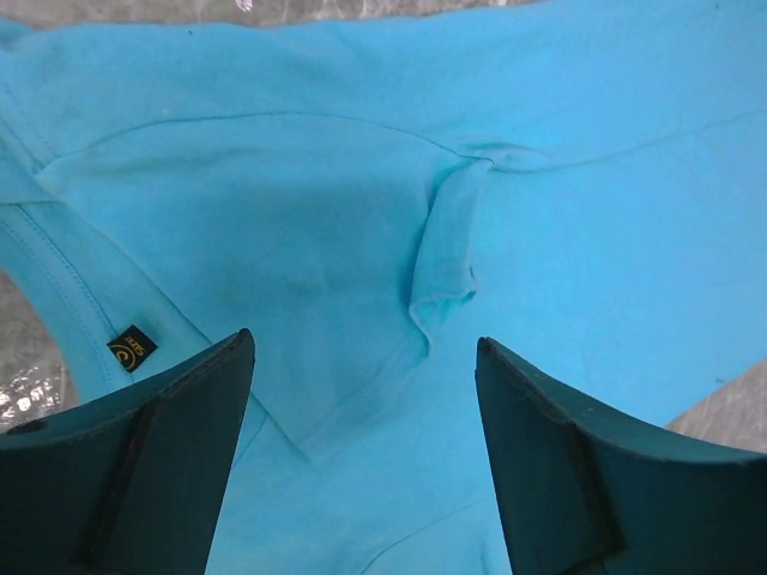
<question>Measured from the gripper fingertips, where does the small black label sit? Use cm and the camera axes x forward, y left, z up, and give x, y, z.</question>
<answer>(5.4, 10.3, -0.7)</answer>
